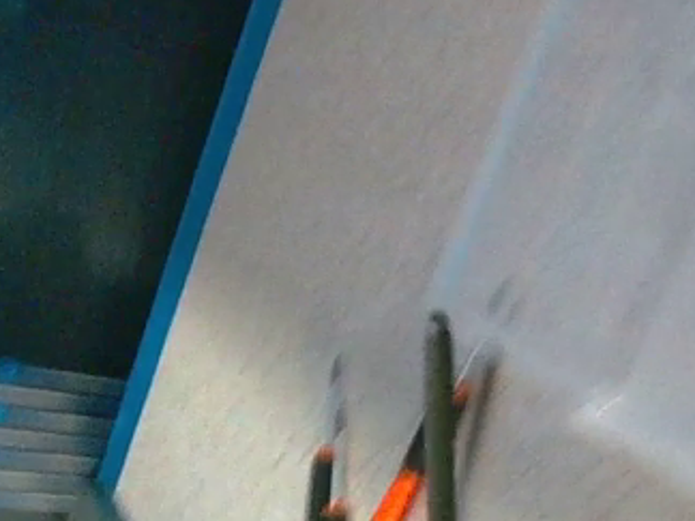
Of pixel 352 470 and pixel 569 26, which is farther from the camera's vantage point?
pixel 352 470

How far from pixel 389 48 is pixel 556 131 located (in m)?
0.156

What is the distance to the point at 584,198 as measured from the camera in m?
0.333

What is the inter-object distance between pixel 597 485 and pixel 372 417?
14.4cm

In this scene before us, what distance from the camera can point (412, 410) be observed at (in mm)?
390

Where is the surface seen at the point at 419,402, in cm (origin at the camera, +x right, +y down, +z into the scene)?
(3.4, 6.6, 38.7)

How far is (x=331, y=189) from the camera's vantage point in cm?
50.0

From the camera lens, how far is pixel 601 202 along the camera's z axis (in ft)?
1.066

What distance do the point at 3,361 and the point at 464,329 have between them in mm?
436

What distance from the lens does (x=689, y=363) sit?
27.5 centimetres

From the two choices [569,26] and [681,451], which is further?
[569,26]

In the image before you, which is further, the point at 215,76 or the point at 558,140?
the point at 215,76

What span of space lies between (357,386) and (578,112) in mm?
177

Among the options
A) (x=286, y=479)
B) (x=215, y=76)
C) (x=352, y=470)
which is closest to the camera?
(x=352, y=470)

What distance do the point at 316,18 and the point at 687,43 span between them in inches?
12.04

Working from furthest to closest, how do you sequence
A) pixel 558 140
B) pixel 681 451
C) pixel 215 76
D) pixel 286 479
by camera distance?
1. pixel 215 76
2. pixel 286 479
3. pixel 558 140
4. pixel 681 451

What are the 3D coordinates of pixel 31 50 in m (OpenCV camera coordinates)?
(-0.219, -0.146, 0.621)

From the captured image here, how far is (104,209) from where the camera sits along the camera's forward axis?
67.5cm

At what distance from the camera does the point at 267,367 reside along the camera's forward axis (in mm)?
511

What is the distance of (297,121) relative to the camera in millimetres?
556

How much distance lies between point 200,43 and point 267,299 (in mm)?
248

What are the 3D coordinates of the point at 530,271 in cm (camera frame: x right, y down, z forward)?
(7.7, 0.5, 34.9)

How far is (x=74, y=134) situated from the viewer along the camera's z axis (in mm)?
650
